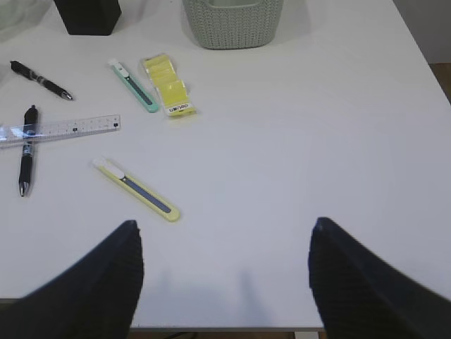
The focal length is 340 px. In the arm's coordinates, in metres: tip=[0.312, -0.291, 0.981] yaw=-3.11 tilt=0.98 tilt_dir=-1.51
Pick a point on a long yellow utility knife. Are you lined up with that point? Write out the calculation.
Long yellow utility knife: at (137, 189)
Where the gripper would land if lowered vertically: (233, 314)
Error right in the image: about -0.102 m
Error up in the image: about 0.128 m
Image right, in the arm's axes = (cos(yaw), sin(yaw)) = (cos(-3.11), sin(-3.11)) = (-1.000, -0.032)
Image up, in the arm's axes = (-sin(yaw), cos(yaw)) = (0.032, -1.000)
Move = error right * image right + error up * image up = -0.102 * (-1.000, -0.032) + 0.128 * (0.032, -1.000) = (0.106, -0.125) m
Target = tip + move = (0.312, -0.291) + (0.106, -0.125) = (0.418, -0.416) m
Distance to move = sqrt(0.106^2 + (-0.125)^2) = 0.164 m
Lined up (within 0.02 m)? 0.164 >= 0.02, so no
